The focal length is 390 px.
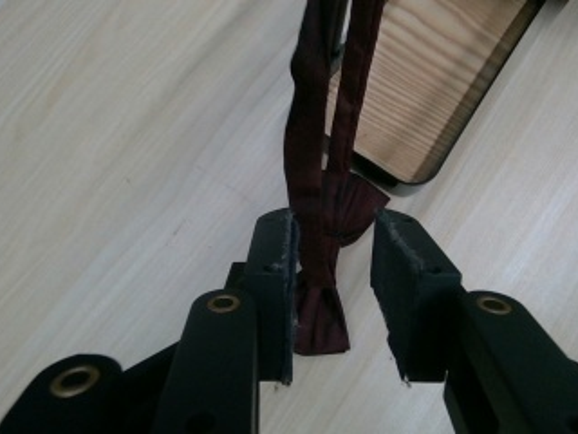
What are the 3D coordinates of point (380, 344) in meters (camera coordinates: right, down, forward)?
(0.058, 0.081, 0.248)

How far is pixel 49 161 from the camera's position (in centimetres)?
28.6

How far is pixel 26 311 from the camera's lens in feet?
0.867

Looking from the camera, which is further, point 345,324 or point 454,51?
point 454,51

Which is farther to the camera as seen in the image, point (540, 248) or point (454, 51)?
point (454, 51)

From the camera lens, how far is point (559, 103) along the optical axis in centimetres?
27.8

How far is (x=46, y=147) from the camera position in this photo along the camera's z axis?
289 mm

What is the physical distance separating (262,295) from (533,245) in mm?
248

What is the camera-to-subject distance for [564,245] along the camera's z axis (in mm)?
256

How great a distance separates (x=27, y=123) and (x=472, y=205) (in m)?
0.326

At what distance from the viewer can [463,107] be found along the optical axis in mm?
272

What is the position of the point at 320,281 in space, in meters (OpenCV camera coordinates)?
(0.020, 0.040, 0.243)

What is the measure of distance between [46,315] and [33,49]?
0.668ft

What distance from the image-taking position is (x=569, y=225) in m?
0.259

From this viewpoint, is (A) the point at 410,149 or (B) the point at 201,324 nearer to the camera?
(B) the point at 201,324

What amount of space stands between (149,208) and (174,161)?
3.8cm

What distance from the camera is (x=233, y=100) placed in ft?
0.950
